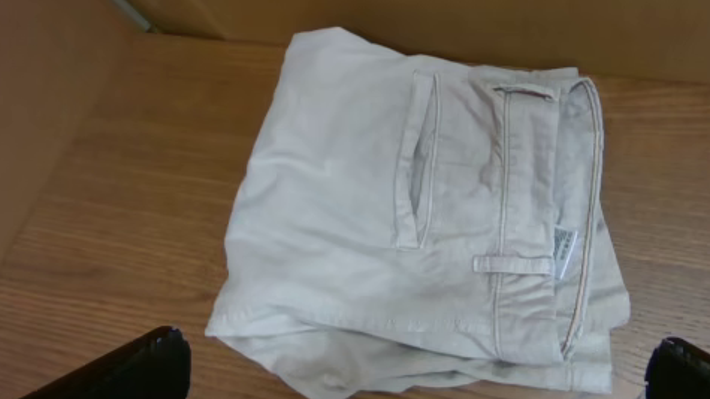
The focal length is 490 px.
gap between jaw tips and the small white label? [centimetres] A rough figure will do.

27 centimeters

